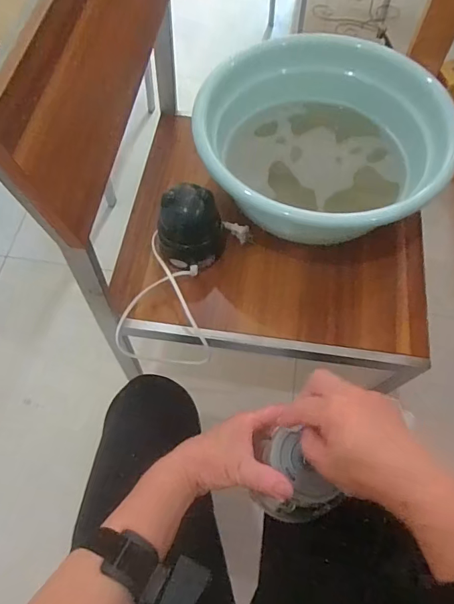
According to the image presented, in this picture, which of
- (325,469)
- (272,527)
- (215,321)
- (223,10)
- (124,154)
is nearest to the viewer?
(325,469)

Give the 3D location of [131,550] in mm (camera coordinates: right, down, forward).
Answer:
(-76, 197, 336)

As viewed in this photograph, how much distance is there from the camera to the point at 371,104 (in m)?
0.715

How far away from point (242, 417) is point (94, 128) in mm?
334

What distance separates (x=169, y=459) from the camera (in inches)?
15.75

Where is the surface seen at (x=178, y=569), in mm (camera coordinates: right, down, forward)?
(-40, 218, 345)

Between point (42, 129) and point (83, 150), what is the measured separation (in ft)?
0.194

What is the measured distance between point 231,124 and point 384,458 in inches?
22.63

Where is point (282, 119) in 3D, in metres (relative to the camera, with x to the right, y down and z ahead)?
(0.092, -0.303, 0.737)

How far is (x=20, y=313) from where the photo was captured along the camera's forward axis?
3.506ft

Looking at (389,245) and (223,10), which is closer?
(389,245)

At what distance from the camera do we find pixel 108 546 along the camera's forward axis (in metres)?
0.331

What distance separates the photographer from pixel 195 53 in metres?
2.049

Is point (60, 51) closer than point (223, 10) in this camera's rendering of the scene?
Yes

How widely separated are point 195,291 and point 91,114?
0.266 meters

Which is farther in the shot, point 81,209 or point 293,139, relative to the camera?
point 293,139

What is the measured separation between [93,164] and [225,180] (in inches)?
7.59

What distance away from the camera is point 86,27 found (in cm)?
44.4

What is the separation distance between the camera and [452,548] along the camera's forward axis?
0.271 m

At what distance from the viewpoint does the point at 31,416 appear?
0.978 m

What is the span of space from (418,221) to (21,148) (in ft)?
1.879

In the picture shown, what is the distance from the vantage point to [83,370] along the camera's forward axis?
1.019 meters

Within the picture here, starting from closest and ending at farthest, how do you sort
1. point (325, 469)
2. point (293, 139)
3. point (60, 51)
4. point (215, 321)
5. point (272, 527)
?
1. point (325, 469)
2. point (60, 51)
3. point (272, 527)
4. point (215, 321)
5. point (293, 139)
